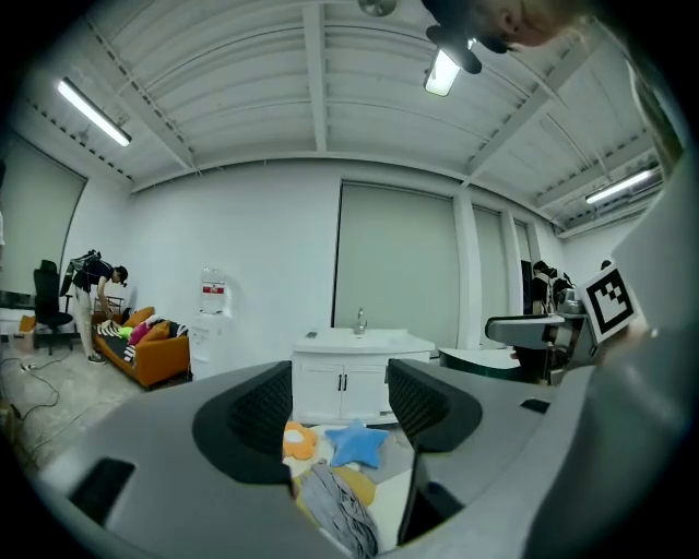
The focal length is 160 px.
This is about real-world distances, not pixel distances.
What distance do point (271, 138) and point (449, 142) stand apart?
2.02 meters

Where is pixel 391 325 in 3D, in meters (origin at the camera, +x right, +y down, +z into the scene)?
(0.477, 0.473, 1.668)

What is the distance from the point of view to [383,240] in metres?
1.78

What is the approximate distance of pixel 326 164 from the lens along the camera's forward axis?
1726mm

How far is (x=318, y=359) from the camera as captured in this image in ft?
3.32

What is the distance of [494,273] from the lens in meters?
1.83

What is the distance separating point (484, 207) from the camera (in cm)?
193.9

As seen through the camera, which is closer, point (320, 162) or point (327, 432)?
point (327, 432)

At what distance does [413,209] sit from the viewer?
6.114 ft

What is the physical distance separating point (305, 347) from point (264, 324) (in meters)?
0.73

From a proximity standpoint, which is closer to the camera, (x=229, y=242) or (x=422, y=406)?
(x=422, y=406)

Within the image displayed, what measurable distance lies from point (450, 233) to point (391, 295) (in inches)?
46.13

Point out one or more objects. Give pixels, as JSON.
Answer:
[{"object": "shorts", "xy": [340, 513]}]

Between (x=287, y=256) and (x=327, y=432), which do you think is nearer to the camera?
(x=327, y=432)

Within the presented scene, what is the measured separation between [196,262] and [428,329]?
2.77m

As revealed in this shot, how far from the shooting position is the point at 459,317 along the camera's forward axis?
1.75 meters

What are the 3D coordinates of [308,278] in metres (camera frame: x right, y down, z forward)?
(-0.367, -0.022, 1.569)

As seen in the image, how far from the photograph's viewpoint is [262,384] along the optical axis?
0.202 feet
